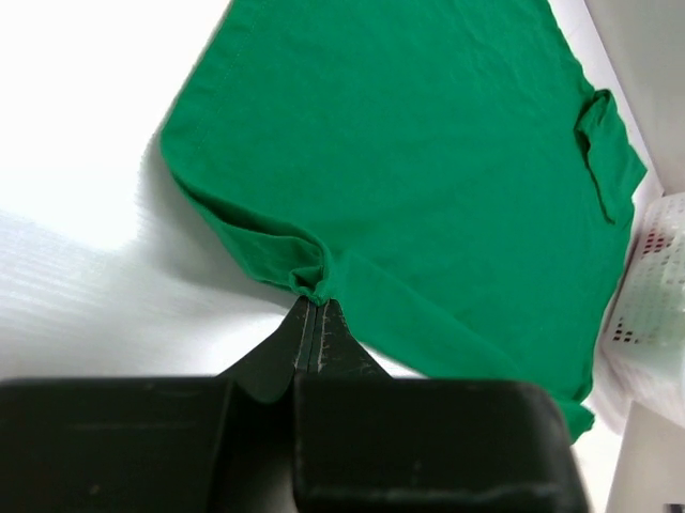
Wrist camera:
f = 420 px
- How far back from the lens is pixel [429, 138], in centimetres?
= 31.6
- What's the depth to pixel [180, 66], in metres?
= 0.200
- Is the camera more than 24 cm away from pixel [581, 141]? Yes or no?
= Yes.
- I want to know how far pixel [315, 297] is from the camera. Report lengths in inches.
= 5.6
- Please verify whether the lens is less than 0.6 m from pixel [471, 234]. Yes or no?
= Yes.
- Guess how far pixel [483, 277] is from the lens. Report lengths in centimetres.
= 38.0
